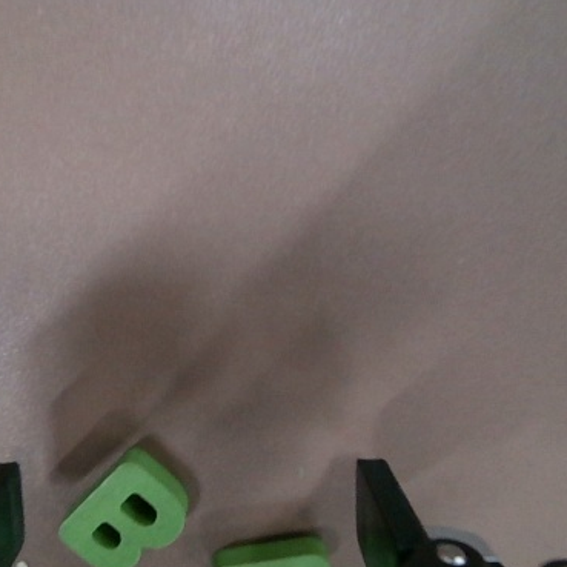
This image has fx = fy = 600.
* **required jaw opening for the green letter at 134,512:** 24 mm
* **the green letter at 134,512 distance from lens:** 161 mm
